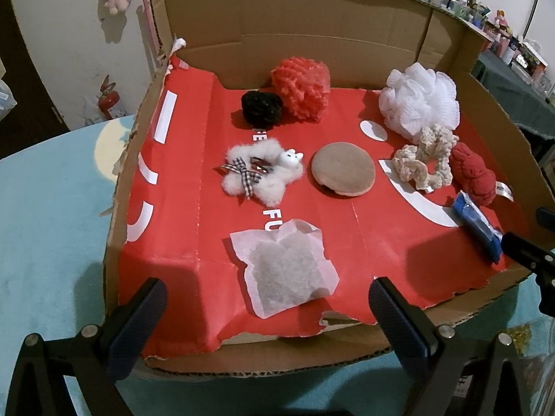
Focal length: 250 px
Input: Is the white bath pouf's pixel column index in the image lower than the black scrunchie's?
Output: no
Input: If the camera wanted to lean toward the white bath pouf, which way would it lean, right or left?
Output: right
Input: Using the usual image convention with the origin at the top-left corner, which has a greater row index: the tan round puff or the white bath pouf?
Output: the tan round puff
